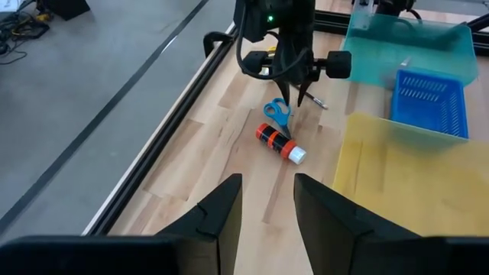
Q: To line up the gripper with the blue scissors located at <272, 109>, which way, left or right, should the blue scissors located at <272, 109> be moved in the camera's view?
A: left
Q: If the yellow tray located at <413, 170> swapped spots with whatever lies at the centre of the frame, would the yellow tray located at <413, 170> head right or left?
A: left
